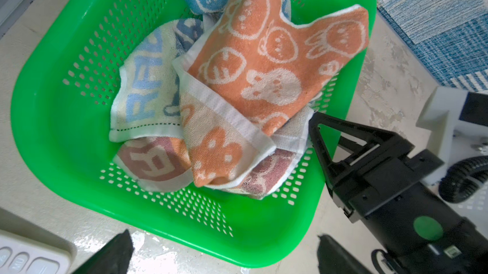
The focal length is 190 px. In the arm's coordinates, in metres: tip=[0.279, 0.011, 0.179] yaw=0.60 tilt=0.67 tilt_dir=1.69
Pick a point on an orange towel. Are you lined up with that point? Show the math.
Orange towel: pixel (272, 58)
Where the gripper would land, going straight down: (186, 204)
Error right in the image ≈ 0.095 m
Error up in the image ≈ 0.151 m
Image right, in the arm's axes = (cos(yaw), sin(yaw)) = (cos(0.60), sin(0.60)) = (0.825, 0.565)
Image up, in the arm's axes = (-sin(yaw), cos(yaw)) = (-0.565, 0.825)
Move = error right * image right + error up * image up = 0.095 * (0.825, 0.565) + 0.151 * (-0.565, 0.825) = (-0.007, 0.178) m
Target = tip + move = (0.279, 0.011) + (-0.007, 0.178) = (0.272, 0.189) m
Distance to move = sqrt((-0.007)^2 + 0.178^2) = 0.178 m
Lined up (within 0.02 m)? 0.178 >= 0.02, so no
